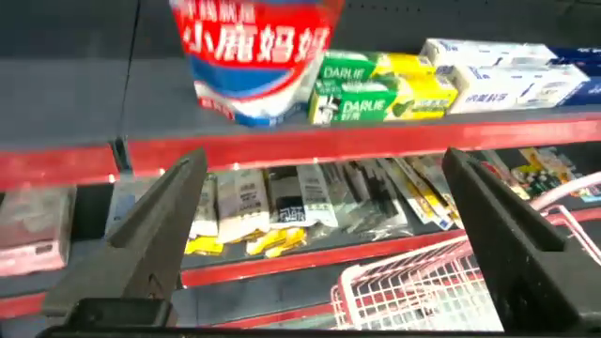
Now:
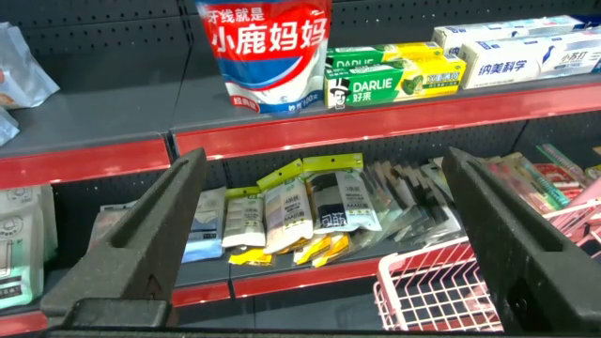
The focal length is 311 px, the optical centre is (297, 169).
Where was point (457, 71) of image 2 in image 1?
[447, 99]
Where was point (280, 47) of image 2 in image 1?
[270, 57]
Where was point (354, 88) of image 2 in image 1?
[344, 108]
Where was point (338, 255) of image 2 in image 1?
[292, 247]
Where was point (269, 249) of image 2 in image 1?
[221, 239]
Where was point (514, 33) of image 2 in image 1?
[499, 59]
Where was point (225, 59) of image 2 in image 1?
[198, 59]
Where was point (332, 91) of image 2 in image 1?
[321, 109]
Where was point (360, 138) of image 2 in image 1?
[341, 158]
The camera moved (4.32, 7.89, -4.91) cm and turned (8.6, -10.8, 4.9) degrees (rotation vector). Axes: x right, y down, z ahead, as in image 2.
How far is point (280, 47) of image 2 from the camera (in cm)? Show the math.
Match in image 1: (270, 57)
Lens distortion: small
With the camera's turn undone = (270, 57) rotated by (-8.6, 10.8, -4.9) degrees = (322, 108)
Parallax in y = 108 - 47 = 61 px
Pixels from centre = 108 - 169 = -61 px
Depth = (focal length * move down - pixels from centre * move ahead) / parallax = (311 * 7.89 - (-61) * (-4.91)) / 61 = (2453.79 - 299.51) / 61 = 2154.28 / 61 = 35.3 cm
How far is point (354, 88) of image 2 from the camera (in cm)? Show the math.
Match in image 1: (344, 108)
Lens distortion: small
With the camera's turn undone = (344, 108) rotated by (-8.6, 10.8, -4.9) degrees = (401, 147)
Parallax in y = 147 - 88 = 59 px
Pixels from centre = 147 - 169 = -22 px
Depth = (focal length * move down - pixels from centre * move ahead) / parallax = (311 * 7.89 - (-22) * (-4.91)) / 59 = (2453.79 - 108.02) / 59 = 2345.77 / 59 = 39.8 cm
